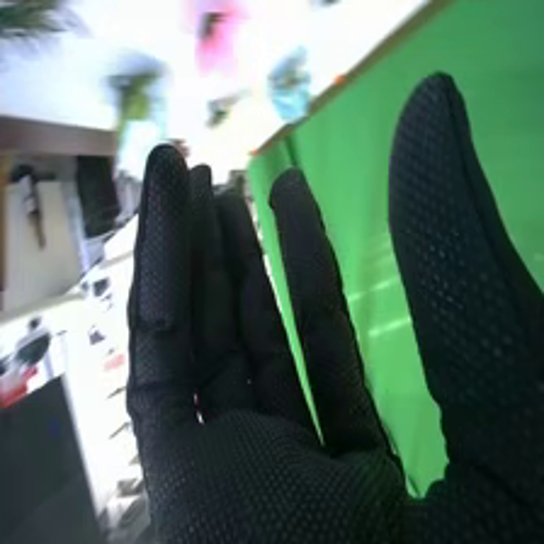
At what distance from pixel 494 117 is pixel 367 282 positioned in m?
0.585

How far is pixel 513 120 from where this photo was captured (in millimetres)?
1012

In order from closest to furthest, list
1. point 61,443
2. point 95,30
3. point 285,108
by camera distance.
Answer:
point 95,30
point 285,108
point 61,443

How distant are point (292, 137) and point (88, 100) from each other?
3.919ft

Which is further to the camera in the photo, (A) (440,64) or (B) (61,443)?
(A) (440,64)

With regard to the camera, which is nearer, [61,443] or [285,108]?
[285,108]

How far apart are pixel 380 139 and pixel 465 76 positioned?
1.080 ft

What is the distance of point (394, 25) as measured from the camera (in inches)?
12.88

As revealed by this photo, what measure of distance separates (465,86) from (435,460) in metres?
0.899

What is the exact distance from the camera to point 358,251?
4.101ft

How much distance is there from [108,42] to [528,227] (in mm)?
1368

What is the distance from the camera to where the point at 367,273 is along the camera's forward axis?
4.071ft

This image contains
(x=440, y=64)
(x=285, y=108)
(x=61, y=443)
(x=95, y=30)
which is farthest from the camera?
(x=440, y=64)

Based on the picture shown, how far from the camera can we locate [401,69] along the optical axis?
44.68 inches

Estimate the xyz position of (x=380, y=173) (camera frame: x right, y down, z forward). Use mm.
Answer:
(458, -236, 1190)

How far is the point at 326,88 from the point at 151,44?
0.255 m

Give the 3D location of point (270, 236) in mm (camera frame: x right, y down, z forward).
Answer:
(-20, -95, 1401)

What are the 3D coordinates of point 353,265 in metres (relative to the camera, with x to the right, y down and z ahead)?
(0.362, -0.011, 1.262)

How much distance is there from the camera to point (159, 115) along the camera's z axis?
193mm

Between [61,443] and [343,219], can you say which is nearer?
[61,443]

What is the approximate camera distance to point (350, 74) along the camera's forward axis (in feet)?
1.247

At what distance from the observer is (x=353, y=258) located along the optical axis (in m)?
1.259

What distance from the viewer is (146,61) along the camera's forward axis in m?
0.193
